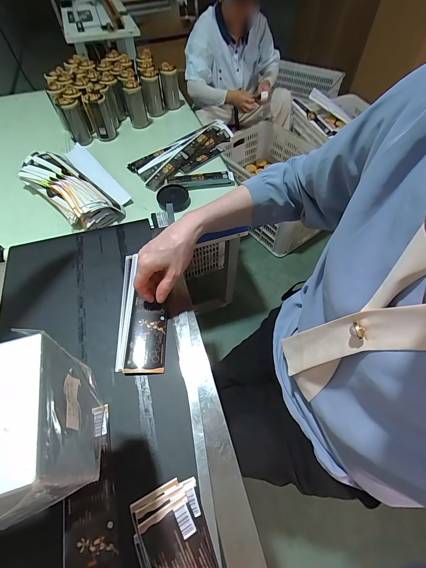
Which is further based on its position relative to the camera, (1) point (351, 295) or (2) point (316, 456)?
(2) point (316, 456)

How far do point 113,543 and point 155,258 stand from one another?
36.4 centimetres

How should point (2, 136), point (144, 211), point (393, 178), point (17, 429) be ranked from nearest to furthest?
1. point (17, 429)
2. point (393, 178)
3. point (144, 211)
4. point (2, 136)

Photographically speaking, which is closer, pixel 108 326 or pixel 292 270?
pixel 108 326

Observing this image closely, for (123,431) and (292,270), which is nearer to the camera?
(123,431)

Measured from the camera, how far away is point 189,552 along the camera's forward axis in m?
0.32

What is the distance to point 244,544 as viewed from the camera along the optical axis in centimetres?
33.4

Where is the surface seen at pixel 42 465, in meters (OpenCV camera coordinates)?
(-0.100, 0.107, 0.160)

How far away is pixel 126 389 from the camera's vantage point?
427 millimetres

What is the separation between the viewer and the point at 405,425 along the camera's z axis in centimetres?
24.8

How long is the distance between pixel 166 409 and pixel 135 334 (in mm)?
130

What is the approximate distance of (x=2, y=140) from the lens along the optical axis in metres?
1.01

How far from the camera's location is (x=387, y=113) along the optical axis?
0.27 meters

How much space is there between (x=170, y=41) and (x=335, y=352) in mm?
2198

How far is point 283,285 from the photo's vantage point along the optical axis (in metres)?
1.31

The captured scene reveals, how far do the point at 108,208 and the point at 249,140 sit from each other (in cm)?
108.0

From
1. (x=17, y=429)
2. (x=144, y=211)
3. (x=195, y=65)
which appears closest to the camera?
(x=17, y=429)

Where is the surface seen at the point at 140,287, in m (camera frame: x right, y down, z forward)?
(-0.119, 0.006, 0.447)

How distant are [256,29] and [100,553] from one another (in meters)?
1.80

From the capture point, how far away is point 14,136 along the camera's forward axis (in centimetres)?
101.3

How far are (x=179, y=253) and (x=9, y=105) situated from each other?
1117 millimetres

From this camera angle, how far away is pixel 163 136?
3.573 feet

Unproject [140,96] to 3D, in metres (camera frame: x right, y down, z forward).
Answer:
(-0.261, -0.677, 0.986)
